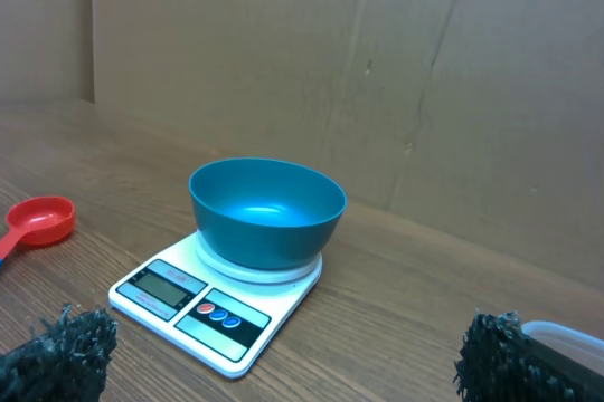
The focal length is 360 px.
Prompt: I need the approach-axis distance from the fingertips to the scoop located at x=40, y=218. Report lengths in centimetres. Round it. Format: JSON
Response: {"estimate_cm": 30}

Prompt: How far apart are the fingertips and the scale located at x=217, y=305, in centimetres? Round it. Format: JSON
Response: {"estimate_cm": 26}

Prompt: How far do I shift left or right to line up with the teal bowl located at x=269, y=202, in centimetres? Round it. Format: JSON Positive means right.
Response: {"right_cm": -3}

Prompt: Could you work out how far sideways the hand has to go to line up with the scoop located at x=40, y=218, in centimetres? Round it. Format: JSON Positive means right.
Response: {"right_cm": -29}

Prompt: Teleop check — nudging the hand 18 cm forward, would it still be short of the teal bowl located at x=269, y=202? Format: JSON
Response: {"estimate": true}

